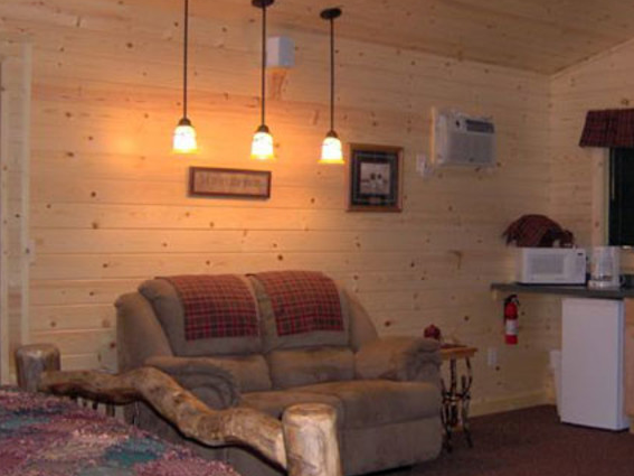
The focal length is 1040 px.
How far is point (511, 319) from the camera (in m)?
7.051
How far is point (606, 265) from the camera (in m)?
6.750
